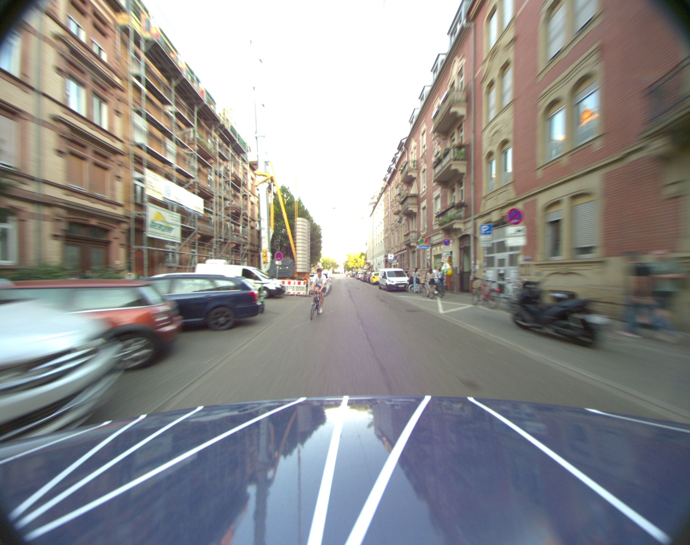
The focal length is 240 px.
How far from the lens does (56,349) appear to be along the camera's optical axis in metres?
2.18

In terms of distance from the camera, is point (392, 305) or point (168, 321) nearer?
point (168, 321)

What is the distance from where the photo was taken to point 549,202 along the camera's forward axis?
28.8ft

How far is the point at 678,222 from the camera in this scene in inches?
209

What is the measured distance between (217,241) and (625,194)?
27035mm

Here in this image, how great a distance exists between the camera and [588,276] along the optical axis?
24.1 ft

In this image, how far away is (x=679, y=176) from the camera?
17.2 ft

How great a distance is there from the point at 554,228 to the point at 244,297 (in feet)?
36.1

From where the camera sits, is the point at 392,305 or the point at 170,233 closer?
the point at 392,305

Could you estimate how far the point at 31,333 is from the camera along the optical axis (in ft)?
7.40

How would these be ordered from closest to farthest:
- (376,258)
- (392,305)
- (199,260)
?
(392,305) → (199,260) → (376,258)

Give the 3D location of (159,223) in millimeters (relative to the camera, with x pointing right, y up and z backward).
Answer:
(-11693, 3207, -15181)

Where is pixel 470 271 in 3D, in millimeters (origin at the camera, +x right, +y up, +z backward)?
(8160, 237, -15973)

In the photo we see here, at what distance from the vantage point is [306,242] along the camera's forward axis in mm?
18685

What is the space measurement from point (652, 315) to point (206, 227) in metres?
24.2

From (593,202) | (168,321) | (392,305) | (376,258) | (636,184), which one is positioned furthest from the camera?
(376,258)

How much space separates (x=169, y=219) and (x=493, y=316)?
19.1 metres

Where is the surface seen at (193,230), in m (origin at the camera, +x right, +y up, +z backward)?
(-11.93, 3.52, -18.94)

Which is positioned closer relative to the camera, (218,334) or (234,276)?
(218,334)

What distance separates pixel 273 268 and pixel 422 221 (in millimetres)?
14135

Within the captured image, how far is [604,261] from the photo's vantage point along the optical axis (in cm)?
694

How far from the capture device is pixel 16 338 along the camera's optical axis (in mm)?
2058

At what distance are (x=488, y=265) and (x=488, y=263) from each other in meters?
0.10
